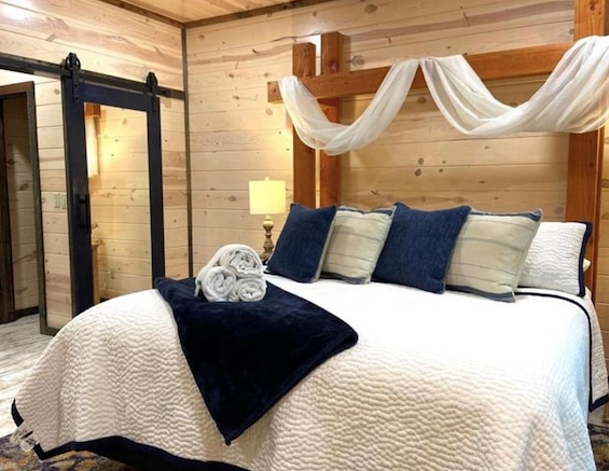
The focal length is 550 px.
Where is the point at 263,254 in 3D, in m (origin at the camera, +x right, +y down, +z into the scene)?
(-0.29, 0.14, 3.99)

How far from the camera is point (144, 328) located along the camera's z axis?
2.05 meters

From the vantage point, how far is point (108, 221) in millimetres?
4201

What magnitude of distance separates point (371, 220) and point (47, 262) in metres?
2.71

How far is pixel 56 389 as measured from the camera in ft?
7.15

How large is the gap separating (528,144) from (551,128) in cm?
48

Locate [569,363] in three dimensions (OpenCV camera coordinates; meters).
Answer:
(0.81, 0.39, 1.69)

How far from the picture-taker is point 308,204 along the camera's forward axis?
3875 mm

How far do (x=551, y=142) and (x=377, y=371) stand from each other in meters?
2.26

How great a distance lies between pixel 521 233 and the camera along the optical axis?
2.48 metres

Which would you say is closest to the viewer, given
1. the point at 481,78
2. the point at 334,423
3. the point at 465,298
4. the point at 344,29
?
the point at 334,423

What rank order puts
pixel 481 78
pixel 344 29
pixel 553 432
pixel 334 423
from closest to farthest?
pixel 553 432 → pixel 334 423 → pixel 481 78 → pixel 344 29

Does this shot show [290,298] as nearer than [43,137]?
Yes

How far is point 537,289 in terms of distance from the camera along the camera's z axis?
256 centimetres

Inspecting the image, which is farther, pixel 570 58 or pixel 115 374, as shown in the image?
pixel 570 58

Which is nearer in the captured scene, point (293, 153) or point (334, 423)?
point (334, 423)

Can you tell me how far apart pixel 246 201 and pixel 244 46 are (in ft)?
3.91

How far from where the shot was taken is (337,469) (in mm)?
1575

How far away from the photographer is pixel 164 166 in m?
4.52

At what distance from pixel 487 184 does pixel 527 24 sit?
96 cm

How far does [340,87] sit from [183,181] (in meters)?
1.72

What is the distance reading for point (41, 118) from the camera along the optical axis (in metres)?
4.15

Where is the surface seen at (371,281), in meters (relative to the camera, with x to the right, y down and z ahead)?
(0.34, 0.24, 2.84)
